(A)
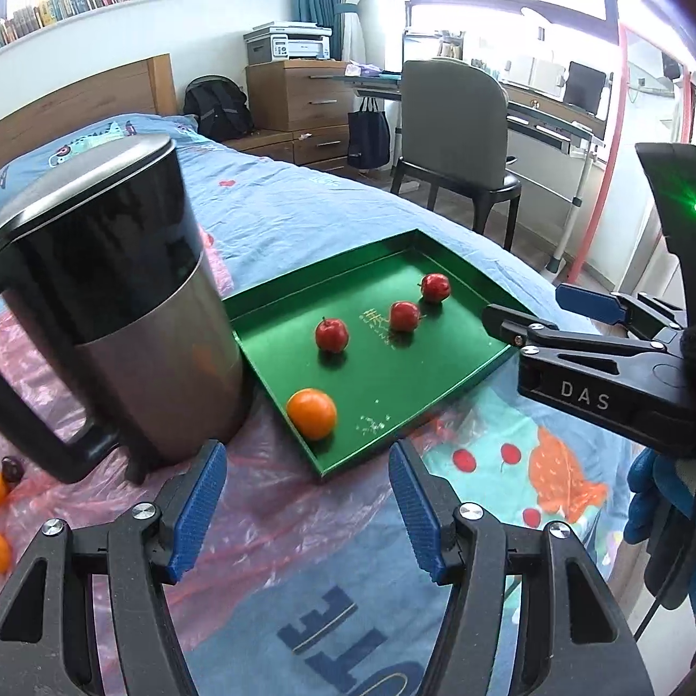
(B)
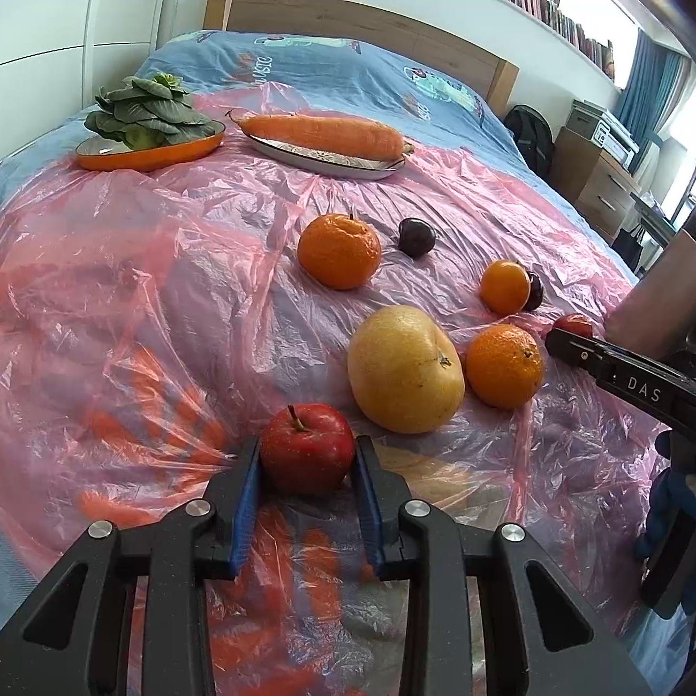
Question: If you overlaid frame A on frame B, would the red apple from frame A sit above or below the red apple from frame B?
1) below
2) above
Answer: 2

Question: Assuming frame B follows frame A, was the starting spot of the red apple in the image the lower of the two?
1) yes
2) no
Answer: 2

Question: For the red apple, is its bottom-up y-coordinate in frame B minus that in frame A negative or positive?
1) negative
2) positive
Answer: 1

